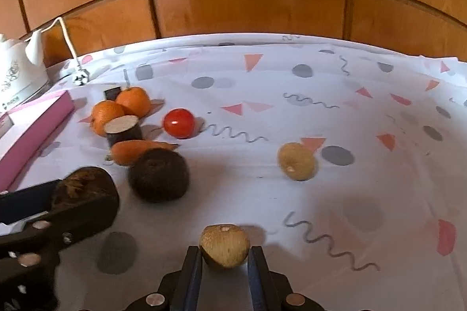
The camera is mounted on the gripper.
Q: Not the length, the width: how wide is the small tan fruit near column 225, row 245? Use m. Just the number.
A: 0.03
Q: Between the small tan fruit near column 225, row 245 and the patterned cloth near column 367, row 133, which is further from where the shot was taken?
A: patterned cloth
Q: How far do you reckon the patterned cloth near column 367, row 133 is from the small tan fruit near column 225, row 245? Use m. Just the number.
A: 0.19
